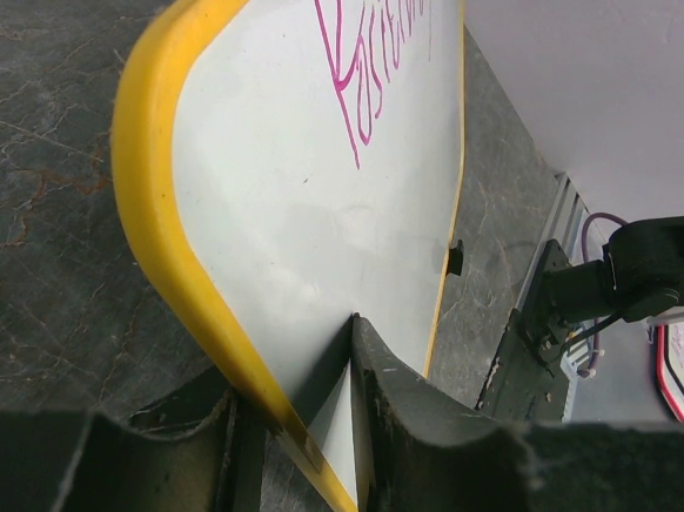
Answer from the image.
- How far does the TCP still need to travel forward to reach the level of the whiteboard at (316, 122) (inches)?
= 0.5
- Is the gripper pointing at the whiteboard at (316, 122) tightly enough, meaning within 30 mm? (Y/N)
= N.
